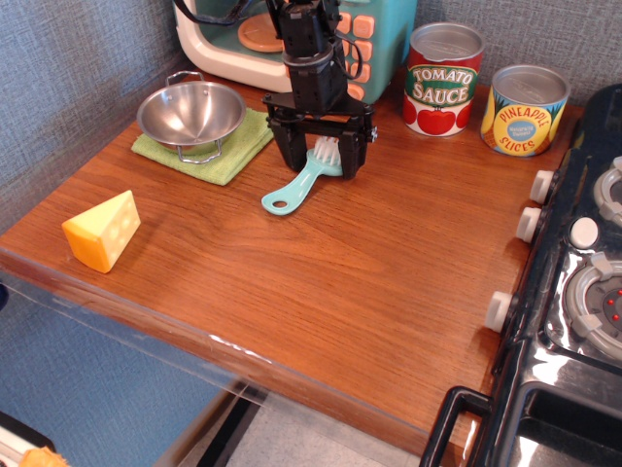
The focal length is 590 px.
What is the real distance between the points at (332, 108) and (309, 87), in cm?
2.6
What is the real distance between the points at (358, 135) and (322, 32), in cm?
8.5
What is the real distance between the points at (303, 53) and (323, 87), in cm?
3.1
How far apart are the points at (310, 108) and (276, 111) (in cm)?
4.1
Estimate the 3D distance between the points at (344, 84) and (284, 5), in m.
0.08
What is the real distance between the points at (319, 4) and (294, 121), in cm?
10.3
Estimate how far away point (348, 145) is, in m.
0.48
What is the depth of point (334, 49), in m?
0.47
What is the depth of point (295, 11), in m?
0.43
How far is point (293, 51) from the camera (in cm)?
44.8
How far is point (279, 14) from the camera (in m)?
0.45
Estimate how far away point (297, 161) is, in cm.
53.8
